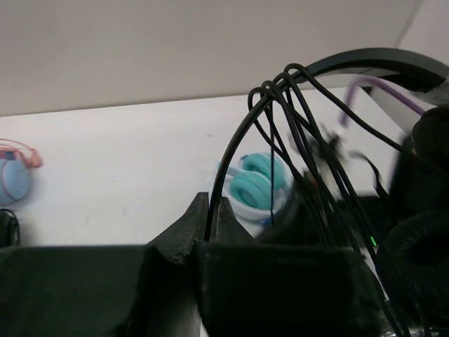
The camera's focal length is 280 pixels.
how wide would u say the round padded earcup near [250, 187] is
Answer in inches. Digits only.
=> 2.9
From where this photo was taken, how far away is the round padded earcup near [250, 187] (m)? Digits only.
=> 0.476
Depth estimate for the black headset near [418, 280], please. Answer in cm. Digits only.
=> 14.3
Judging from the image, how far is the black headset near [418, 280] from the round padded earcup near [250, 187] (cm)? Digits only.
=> 34.0
